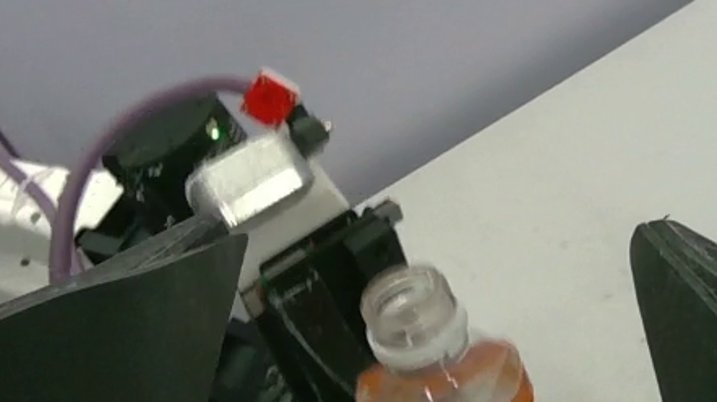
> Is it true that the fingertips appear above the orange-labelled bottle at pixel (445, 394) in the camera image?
yes
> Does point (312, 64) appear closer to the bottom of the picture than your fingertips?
no
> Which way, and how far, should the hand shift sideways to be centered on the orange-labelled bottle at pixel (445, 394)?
right by 0.1 inches
